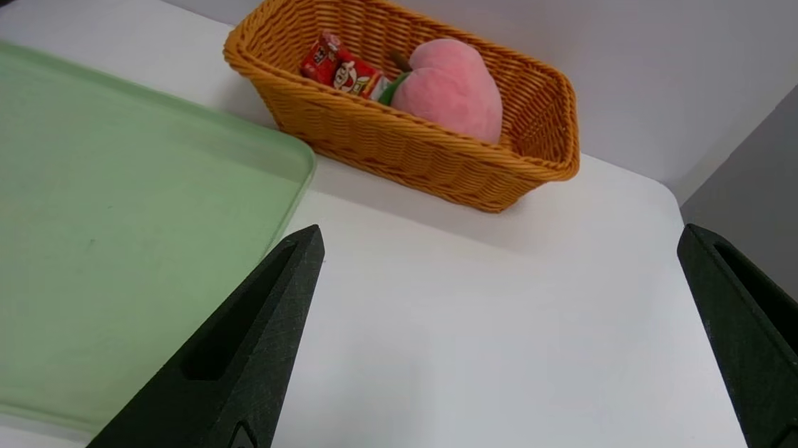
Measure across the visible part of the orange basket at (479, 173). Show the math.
Real size: about 29.0 cm
Edge pixels: (233, 30), (579, 165)
Apparent size = sqrt((579 - 233)^2 + (165 - 30)^2) = 371 px
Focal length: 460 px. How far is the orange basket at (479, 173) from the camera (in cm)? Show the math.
Distance from the camera = focal length * real size / apparent size = 460 * 29.0 / 371 = 36.0 cm
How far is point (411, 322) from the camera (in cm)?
34.1
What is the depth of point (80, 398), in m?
0.245
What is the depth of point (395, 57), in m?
0.435
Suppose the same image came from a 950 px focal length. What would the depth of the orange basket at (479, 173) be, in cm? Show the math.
Distance from the camera = focal length * real size / apparent size = 950 * 29.0 / 371 = 74.3 cm
